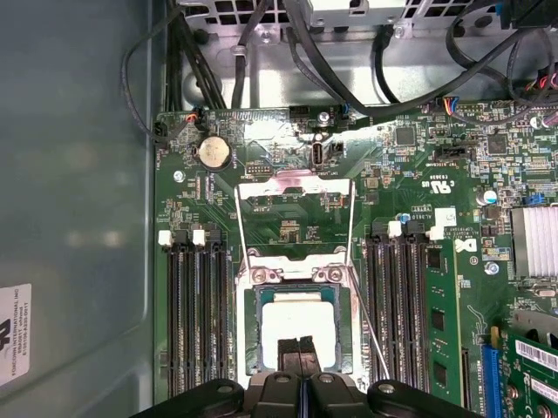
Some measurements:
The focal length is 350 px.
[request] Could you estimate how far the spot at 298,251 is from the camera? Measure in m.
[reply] 0.217 m
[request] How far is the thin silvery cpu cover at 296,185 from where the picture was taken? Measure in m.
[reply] 0.219 m
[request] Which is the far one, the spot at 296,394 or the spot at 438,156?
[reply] the spot at 438,156
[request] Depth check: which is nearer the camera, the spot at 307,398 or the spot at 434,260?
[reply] the spot at 307,398
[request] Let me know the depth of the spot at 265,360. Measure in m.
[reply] 0.204 m
